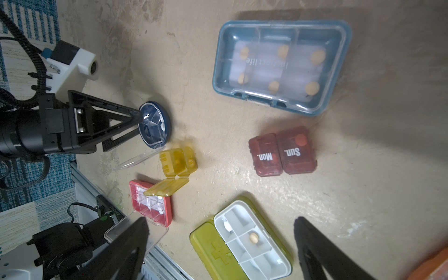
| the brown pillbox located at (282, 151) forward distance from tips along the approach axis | 67 millimetres |
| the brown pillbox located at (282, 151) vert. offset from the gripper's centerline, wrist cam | Up by 10 millimetres |
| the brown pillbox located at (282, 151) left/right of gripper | Right |
